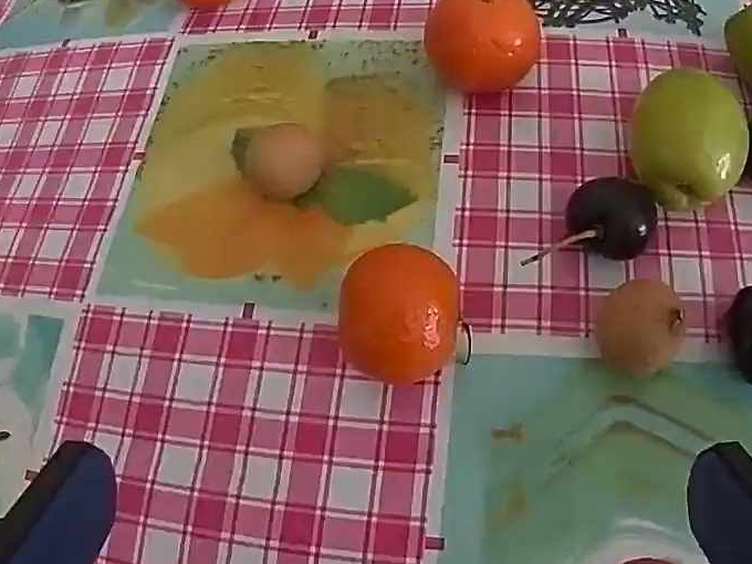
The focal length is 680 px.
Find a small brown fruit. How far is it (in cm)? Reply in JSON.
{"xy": [638, 330], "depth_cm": 17.1}
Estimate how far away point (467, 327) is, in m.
0.187
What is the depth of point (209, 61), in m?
0.262
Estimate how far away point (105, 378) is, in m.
0.202
